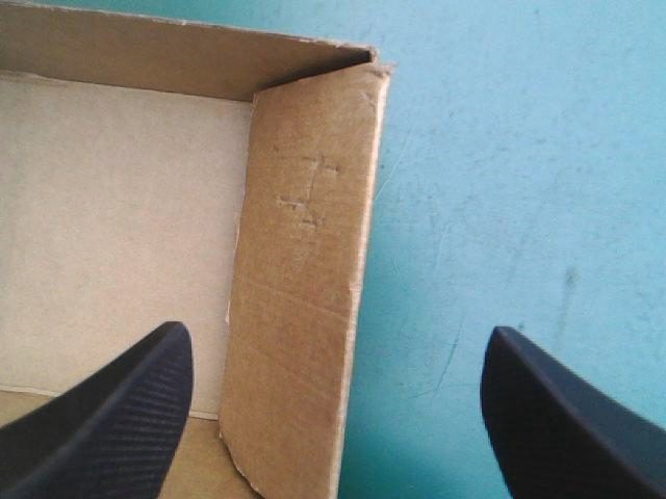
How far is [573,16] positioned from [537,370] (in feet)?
0.817

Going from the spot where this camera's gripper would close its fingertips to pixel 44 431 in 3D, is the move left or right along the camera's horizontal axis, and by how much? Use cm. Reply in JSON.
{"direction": "left", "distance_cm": 4.2}

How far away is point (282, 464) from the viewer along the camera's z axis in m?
0.208

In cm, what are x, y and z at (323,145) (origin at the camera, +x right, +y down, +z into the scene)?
(-0.3, -3.2, 20.1)

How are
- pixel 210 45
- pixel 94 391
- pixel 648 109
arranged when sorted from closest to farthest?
1. pixel 94 391
2. pixel 210 45
3. pixel 648 109

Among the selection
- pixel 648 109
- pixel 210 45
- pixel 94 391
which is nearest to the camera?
pixel 94 391

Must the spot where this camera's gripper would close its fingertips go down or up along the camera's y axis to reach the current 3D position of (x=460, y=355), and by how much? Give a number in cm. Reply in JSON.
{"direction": "down", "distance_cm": 4.0}

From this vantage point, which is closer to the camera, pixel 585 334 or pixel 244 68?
pixel 244 68

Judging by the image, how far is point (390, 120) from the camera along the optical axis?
285 millimetres

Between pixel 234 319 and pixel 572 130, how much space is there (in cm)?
20.8

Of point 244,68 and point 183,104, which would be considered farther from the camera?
point 183,104

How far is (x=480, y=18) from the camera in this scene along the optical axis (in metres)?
0.282

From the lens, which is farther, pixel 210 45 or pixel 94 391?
pixel 210 45

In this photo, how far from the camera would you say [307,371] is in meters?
0.200

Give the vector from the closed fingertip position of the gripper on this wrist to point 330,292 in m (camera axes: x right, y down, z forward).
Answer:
(-0.002, -0.007, 0.069)

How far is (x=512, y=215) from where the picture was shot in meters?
0.284

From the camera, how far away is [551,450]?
0.292 feet

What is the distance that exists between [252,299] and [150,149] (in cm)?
10.8

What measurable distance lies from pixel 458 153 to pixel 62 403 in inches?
9.48

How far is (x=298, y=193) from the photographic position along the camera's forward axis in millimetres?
215

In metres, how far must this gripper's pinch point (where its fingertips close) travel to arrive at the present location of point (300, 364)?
0.087

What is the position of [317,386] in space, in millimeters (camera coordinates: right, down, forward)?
(-5, 60, 193)

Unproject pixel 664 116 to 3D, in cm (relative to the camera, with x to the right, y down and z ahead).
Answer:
(18.0, -5.9, 28.1)

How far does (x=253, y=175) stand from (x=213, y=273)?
65 millimetres

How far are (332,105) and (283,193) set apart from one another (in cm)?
4.7

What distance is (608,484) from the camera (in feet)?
0.232

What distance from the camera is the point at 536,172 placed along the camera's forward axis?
11.15 inches
